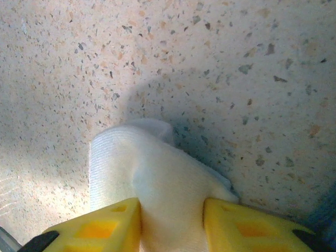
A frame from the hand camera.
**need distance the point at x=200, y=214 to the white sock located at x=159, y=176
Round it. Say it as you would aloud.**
two centimetres

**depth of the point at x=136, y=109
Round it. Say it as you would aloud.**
eleven centimetres

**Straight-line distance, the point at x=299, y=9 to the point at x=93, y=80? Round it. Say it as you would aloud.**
eleven centimetres

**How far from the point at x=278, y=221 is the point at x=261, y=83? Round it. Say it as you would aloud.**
five centimetres

